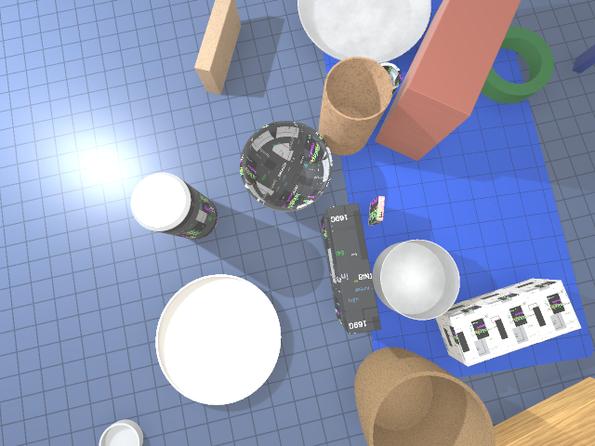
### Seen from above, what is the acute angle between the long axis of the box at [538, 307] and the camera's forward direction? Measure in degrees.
74

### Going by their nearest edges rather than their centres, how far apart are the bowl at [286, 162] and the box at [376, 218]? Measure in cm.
6.8

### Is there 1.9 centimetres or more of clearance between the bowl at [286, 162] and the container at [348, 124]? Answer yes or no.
no

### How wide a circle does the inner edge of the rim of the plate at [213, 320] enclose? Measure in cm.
16.6

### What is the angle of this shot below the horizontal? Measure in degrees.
82

